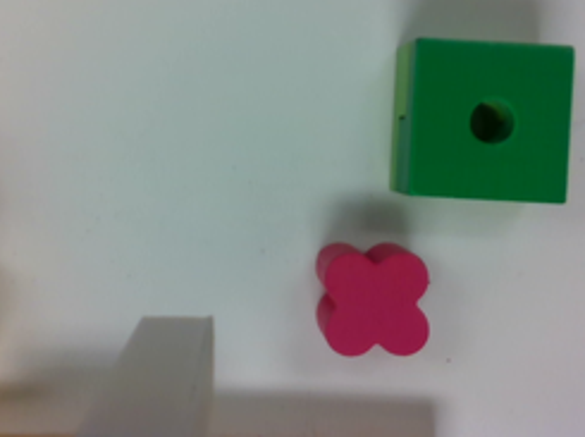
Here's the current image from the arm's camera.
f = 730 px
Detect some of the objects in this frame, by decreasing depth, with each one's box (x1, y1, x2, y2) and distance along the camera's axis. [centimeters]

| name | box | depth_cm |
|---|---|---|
| green block | [392, 38, 575, 203] | 28.7 |
| red block | [318, 244, 430, 356] | 27.7 |

